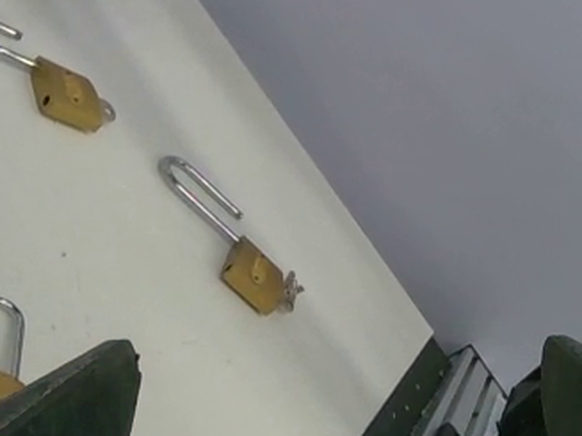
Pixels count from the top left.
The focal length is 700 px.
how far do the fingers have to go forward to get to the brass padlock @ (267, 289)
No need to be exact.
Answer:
Around 24 centimetres
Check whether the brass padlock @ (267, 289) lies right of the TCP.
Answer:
No
